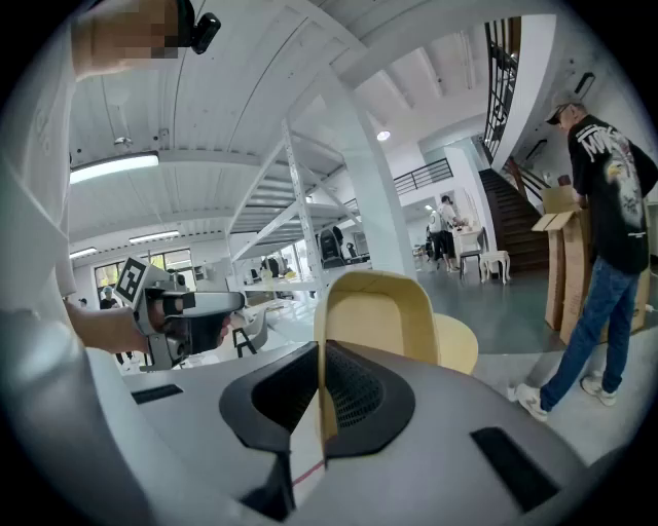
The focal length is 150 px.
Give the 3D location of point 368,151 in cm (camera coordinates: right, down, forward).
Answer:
(26.8, -73.6, 87.6)

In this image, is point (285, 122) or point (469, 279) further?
point (469, 279)

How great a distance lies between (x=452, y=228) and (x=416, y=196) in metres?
2.884

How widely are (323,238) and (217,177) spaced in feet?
6.886

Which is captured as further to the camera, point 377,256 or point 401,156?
point 401,156

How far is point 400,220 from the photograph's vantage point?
970 mm

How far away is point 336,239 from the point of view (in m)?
2.251

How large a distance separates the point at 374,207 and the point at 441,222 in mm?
2730

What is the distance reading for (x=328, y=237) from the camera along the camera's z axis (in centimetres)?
222.3

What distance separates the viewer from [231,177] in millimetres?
2229

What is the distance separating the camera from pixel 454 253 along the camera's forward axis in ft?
8.906

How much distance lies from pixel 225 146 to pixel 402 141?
5.872 m

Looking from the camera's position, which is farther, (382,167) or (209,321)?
(382,167)

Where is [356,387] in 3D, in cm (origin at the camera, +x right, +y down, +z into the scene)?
(1.6, 7.1, 7.3)

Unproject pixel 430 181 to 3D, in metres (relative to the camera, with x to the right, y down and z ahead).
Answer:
(3.627, -2.909, 4.550)

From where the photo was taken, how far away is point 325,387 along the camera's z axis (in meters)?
0.098

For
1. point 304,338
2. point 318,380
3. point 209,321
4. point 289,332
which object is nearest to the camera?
point 318,380

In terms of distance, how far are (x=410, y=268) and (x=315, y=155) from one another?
104.5 cm

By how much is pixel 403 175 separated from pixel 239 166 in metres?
5.448

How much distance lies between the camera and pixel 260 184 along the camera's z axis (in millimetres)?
1146

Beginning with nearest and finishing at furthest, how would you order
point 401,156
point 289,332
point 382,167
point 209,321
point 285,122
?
point 209,321
point 285,122
point 382,167
point 289,332
point 401,156

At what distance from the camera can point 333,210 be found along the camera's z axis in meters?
1.006

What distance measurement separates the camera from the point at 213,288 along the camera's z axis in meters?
4.091
